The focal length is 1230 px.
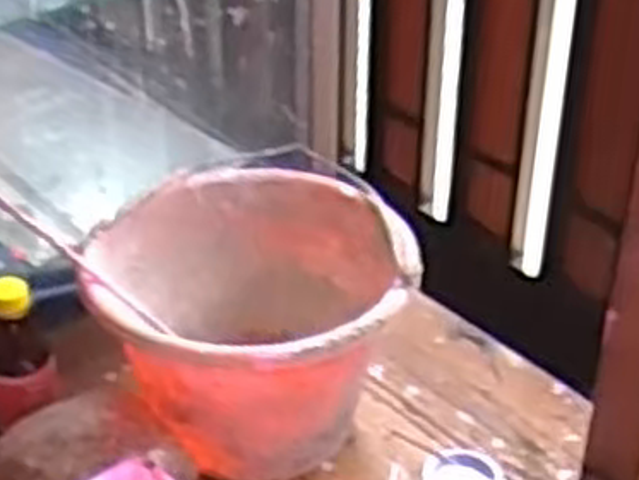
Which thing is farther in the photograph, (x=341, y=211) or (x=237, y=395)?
(x=341, y=211)

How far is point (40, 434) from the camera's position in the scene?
887 millimetres

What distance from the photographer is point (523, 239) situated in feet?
5.332

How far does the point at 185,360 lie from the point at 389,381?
0.256 meters

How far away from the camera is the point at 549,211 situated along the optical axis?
5.140 feet

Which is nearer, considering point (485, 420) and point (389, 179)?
point (485, 420)

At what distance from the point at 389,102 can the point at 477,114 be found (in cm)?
18.2

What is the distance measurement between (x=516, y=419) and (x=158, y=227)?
0.332 metres

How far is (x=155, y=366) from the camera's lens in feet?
2.855

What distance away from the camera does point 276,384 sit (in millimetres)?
851

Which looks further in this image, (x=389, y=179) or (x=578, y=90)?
(x=389, y=179)

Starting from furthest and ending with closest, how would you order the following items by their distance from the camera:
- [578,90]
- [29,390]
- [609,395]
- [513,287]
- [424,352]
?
[513,287]
[578,90]
[424,352]
[29,390]
[609,395]

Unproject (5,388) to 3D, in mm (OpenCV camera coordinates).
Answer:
(-250, 118, 965)

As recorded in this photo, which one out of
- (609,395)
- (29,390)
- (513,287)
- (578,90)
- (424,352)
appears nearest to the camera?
(609,395)

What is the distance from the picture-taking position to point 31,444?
879 millimetres

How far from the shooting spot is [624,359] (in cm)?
77.2

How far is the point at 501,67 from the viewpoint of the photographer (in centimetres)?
155.0

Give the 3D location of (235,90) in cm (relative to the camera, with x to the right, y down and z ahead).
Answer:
(-7.2, -12.8, 105.6)

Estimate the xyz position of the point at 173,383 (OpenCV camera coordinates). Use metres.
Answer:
(-0.104, 0.102, 0.872)

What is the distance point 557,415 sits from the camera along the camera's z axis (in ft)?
3.318

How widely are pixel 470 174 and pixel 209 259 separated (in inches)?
26.62

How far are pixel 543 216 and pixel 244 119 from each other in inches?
23.91

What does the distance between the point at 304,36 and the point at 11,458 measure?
44.2cm
